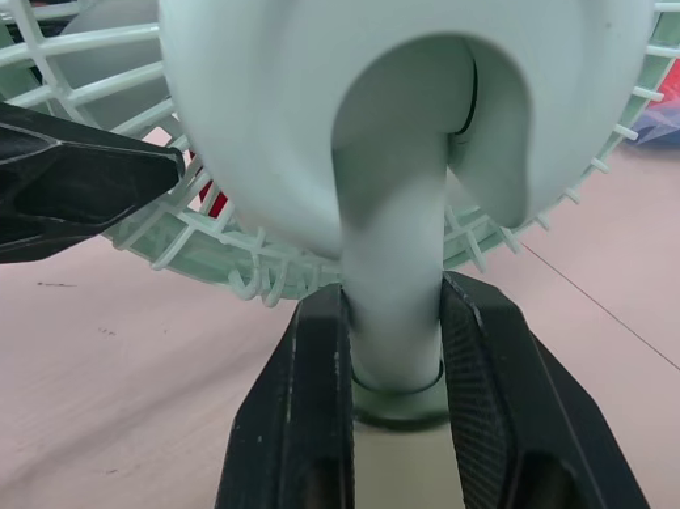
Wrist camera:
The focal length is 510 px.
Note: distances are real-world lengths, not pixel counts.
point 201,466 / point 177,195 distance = 0.151m
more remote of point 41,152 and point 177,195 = Point 177,195
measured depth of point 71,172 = 0.085m
